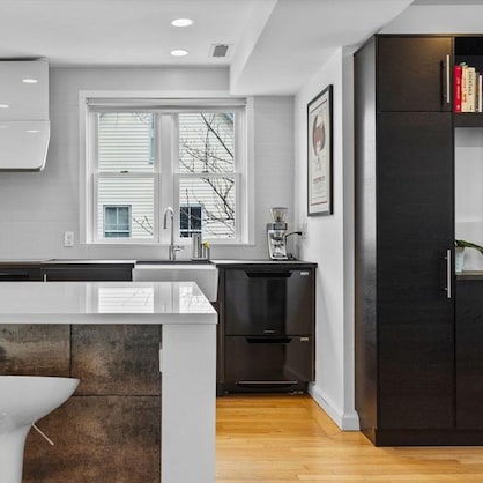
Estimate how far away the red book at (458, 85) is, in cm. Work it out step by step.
Opposite edges: (457, 64), (457, 112)
Real size ≈ 26.4 cm
Size in the image = 112 − 64 = 48 px
Focal length ≈ 620 px
Distance = focal length × real size ÷ size in the image = 620 × 26.4 ÷ 48 = 341.0 cm
